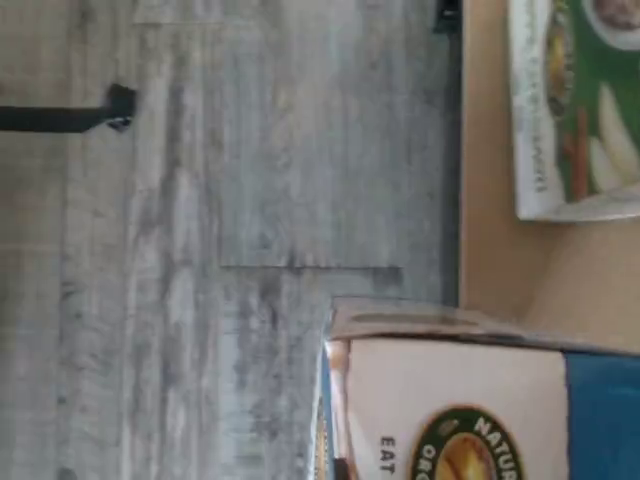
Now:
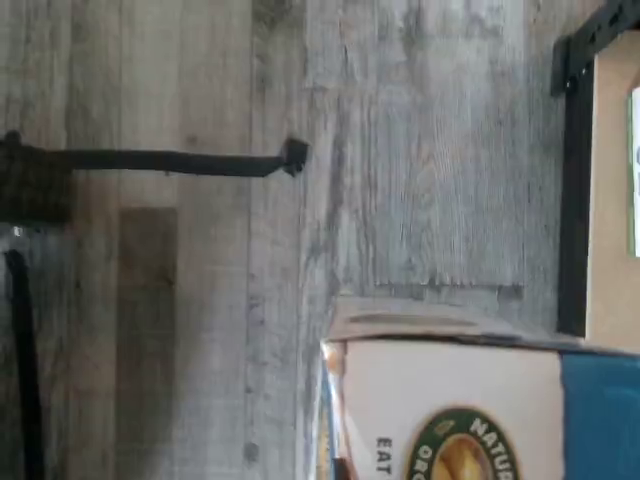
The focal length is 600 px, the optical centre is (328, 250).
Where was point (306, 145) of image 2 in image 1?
[136, 93]
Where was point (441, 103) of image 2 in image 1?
[302, 41]
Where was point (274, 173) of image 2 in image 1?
[96, 128]
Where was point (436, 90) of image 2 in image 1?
[295, 25]
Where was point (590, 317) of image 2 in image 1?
[462, 301]
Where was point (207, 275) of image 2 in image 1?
[11, 256]
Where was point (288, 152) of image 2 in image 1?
[113, 102]
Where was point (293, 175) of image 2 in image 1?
[119, 130]
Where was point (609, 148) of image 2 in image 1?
[485, 82]
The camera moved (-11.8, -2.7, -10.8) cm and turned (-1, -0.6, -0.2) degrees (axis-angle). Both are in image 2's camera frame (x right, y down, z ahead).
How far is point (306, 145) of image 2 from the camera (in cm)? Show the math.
Same point in image 1: (136, 93)
Lens distortion: small
Corrected for the turn = (136, 93) rotated by (1, 0.6, 0.2) degrees = (143, 82)
Disparity in x = 143 - 306 = -163 px
Pixels from centre = 143 - 328 = -185 px
Depth = (focal length * move right - pixels from centre * move ahead) / disparity = (600 * (-11.8) - (-185) * (-10.8)) / (-163) = (-7080 - 1998) / (-163) = -9078 / (-163) = 55.7 cm
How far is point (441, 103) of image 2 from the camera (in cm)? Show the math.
Same point in image 1: (302, 41)
Lens distortion: small
Corrected for the turn = (302, 41) rotated by (1, 0.6, 0.2) degrees = (309, 29)
Disparity in x = 309 - 441 = -132 px
Pixels from centre = 309 - 328 = -19 px
Depth = (focal length * move right - pixels from centre * move ahead) / disparity = (600 * (-11.8) - (-19) * (-10.8)) / (-132) = (-7080 - 205.2) / (-132) = -7285.2 / (-132) = 55.2 cm
